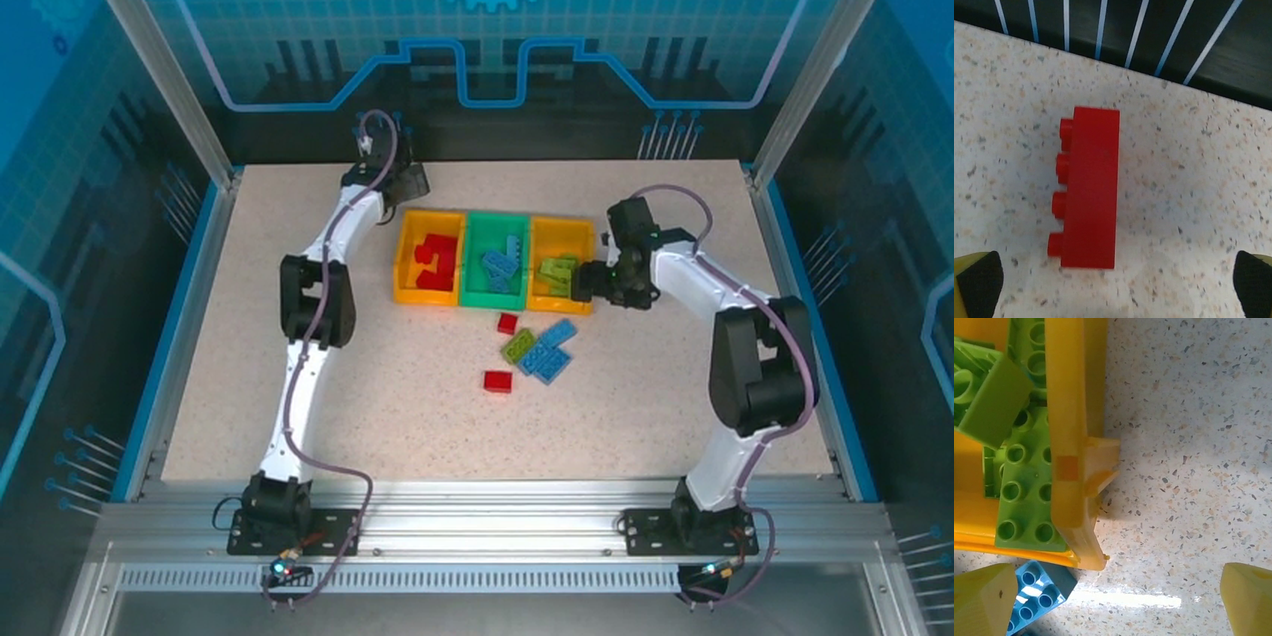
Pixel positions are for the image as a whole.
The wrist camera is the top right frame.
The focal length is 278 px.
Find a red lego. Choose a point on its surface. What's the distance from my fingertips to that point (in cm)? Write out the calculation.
Where the fingertips would meet: at (1118, 267), depth ~ 9.3 cm
Red lego: at (1090, 188), depth ~ 11.0 cm
Ahead = object depth - fingertip depth = 11.0 - 9.3 = 1.7 cm
Right of the fingertips ~ -1.1 cm
Down from the fingertips ~ -2.5 cm
Distance = sqrt(ahead**2 + right**2 + down**2) = sqrt(1.7**2 + (-1.1)**2 + (-2.5)**2) = 3.2 cm
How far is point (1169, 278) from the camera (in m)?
0.130
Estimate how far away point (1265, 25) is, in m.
0.121
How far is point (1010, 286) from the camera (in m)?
0.120
